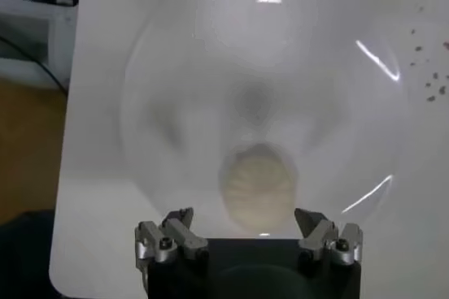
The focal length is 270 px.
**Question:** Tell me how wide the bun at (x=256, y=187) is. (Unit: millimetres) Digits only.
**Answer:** 90

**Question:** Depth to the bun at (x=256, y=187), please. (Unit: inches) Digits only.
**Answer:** 12.2

